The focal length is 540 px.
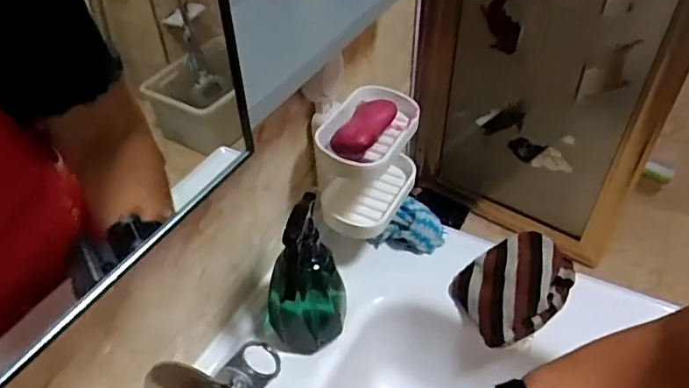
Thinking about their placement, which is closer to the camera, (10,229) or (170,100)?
(10,229)

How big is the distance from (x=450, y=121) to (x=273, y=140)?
117.6cm

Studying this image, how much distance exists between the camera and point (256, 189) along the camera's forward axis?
560mm

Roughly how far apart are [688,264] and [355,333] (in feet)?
3.509

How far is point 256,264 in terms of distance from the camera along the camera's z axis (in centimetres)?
61.0

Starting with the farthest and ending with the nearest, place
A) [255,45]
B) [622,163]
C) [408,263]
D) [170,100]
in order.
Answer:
[170,100] → [622,163] → [408,263] → [255,45]

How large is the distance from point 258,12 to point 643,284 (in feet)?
4.091

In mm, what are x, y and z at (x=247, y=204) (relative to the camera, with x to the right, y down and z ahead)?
(-100, 11, 557)

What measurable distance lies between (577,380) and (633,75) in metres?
0.917

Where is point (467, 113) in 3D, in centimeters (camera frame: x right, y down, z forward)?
(37.0, -24.1, 162.7)

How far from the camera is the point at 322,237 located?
67.6 centimetres

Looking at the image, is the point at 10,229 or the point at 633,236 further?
the point at 633,236

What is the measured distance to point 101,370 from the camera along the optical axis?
43.5 centimetres

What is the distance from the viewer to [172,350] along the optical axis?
50.8 centimetres

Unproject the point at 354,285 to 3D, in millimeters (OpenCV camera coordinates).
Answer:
(11, 109, 648)

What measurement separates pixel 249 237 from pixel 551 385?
328mm

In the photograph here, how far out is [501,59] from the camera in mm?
1490

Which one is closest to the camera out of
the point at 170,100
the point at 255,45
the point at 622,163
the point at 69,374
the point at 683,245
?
the point at 69,374

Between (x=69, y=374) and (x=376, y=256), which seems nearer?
(x=69, y=374)

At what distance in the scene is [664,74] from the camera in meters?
1.065

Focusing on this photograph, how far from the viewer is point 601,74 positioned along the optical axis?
1.222 m

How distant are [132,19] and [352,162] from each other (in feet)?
4.556

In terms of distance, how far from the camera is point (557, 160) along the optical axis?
1.333 metres
